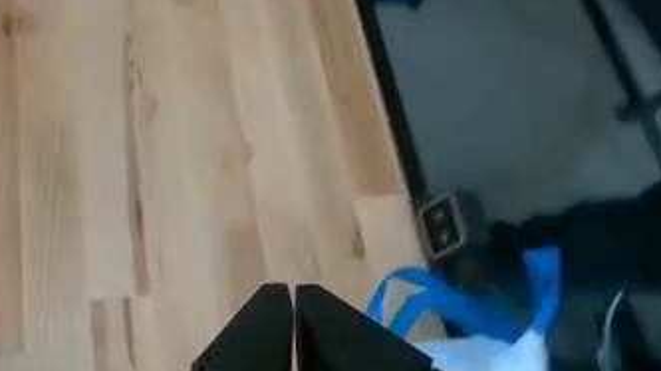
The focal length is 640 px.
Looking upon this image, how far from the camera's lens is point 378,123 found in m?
0.590

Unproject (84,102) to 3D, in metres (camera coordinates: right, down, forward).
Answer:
(-0.193, -0.066, 0.484)

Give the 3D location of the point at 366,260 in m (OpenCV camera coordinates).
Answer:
(0.026, 0.061, 0.525)

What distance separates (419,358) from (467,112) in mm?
1774

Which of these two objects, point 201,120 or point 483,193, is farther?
point 483,193

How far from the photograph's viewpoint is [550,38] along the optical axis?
81.58 inches

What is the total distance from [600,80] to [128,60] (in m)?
1.847

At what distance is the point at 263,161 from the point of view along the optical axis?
526 mm

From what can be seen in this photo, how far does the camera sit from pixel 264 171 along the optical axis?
0.523 m

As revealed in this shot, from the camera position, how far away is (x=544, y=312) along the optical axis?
498 millimetres

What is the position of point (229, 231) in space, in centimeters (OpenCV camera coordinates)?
(-7.9, 3.5, 48.8)

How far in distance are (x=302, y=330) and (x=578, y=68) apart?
84.08 inches

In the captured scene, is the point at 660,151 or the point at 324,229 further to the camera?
the point at 660,151

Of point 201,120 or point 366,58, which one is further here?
point 366,58

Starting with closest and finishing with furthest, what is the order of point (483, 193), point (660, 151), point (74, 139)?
1. point (74, 139)
2. point (483, 193)
3. point (660, 151)

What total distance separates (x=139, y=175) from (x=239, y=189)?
7.9 centimetres

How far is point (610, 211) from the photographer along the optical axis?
1.131m

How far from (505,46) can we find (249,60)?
154.9 centimetres

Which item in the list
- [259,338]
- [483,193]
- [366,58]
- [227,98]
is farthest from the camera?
[483,193]

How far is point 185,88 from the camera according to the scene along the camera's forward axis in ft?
1.727

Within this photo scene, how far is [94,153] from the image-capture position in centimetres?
46.9

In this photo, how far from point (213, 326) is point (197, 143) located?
14.8 centimetres

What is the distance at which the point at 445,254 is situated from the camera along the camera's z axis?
1.708ft
